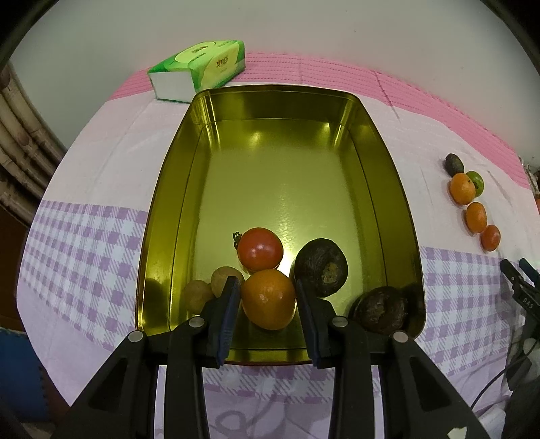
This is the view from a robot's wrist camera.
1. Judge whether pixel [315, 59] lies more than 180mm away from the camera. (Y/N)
Y
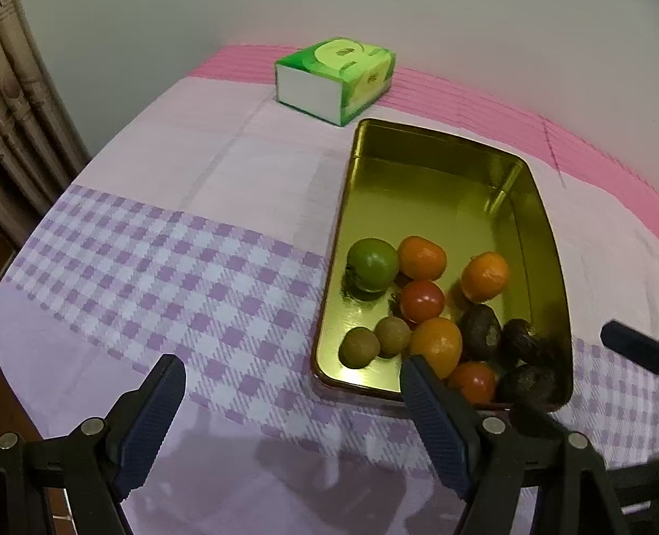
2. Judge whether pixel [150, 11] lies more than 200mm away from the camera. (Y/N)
Y
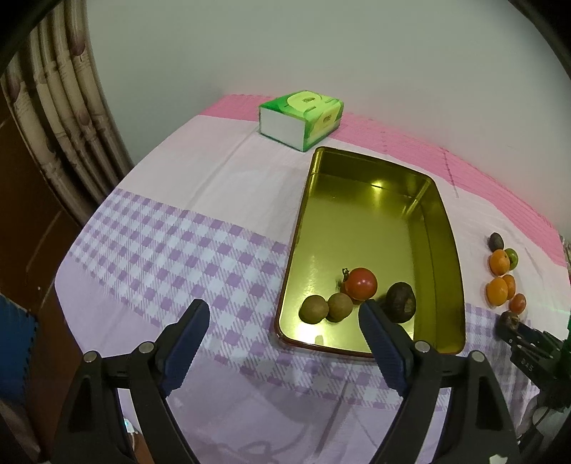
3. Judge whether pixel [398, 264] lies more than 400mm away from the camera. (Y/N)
N
